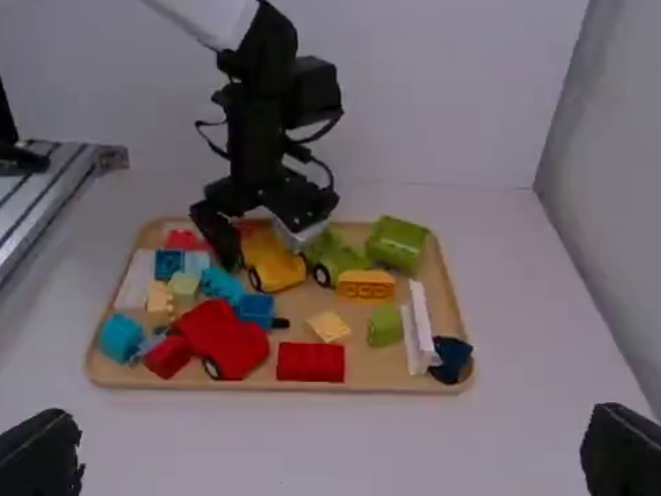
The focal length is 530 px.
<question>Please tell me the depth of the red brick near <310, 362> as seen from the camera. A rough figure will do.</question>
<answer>51 cm</answer>
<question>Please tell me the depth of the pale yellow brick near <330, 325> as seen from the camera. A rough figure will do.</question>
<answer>55 cm</answer>
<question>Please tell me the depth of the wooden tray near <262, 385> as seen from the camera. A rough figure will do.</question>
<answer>50 cm</answer>
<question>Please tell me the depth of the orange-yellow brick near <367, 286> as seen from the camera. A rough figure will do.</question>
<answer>59 cm</answer>
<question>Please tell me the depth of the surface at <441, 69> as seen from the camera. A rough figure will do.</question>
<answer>72 cm</answer>
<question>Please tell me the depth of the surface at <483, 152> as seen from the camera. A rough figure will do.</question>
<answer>80 cm</answer>
